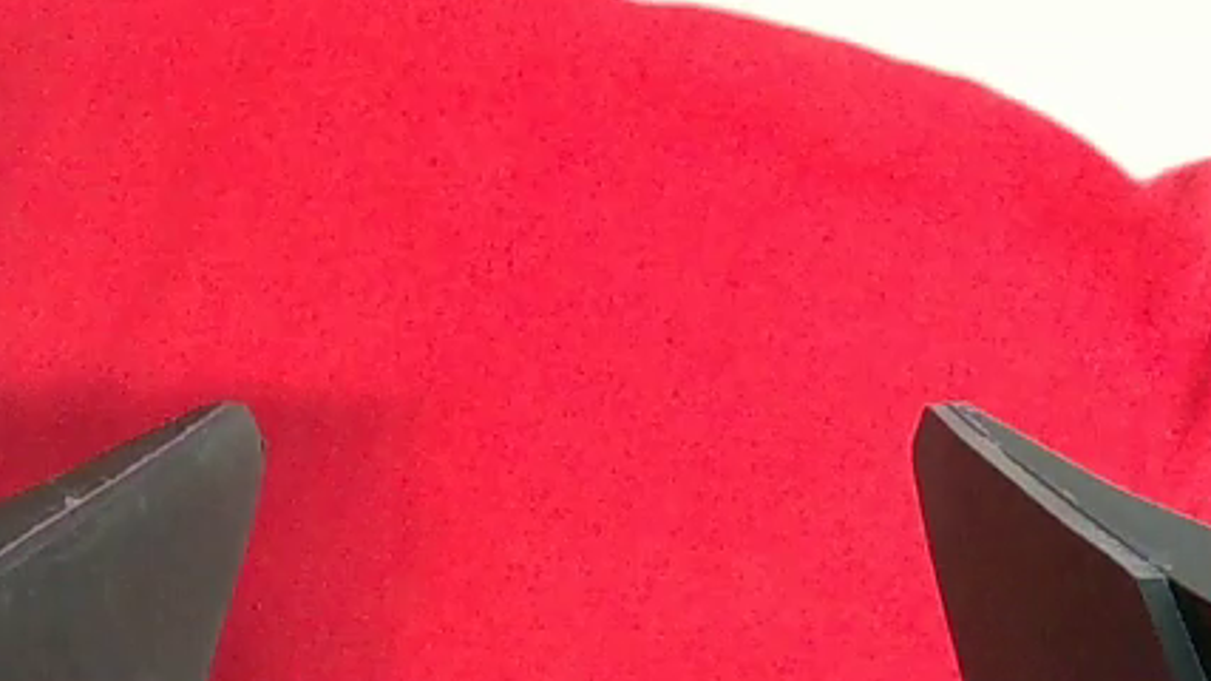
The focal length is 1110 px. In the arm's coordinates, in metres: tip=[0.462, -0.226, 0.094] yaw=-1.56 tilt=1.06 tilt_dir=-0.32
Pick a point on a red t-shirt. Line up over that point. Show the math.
Red t-shirt: pixel (154, 72)
Where the gripper would land: (372, 421)
Offset right in the image ≈ -0.044 m
Offset up in the image ≈ 0.067 m
Image right, in the arm's axes = (cos(yaw), sin(yaw)) = (cos(-1.56), sin(-1.56)) = (0.011, -1.000)
Image up, in the arm's axes = (-sin(yaw), cos(yaw)) = (1.000, 0.011)
Move = offset right * image right + offset up * image up = -0.044 * (0.011, -1.000) + 0.067 * (1.000, 0.011) = (0.067, 0.045) m
New position = tip + move = (0.462, -0.226) + (0.067, 0.045) = (0.529, -0.181) m
Length of the move = sqrt(0.067^2 + 0.045^2) = 0.081 m
Lined up already (within 0.02 m)? 0.081 >= 0.02, so no
